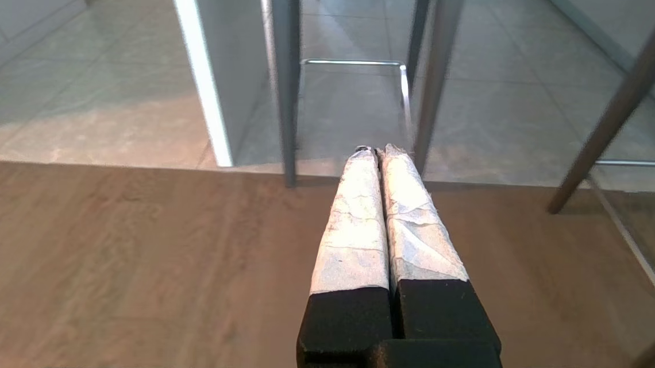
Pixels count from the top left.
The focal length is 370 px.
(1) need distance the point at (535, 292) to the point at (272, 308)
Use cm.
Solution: That's roughly 56.7 centimetres.
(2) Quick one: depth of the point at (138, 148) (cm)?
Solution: Maybe 111.0 centimetres.
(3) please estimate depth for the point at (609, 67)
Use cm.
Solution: I'd estimate 151.5 centimetres.
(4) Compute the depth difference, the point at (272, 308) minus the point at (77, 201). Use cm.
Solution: Something like -19.4 centimetres.
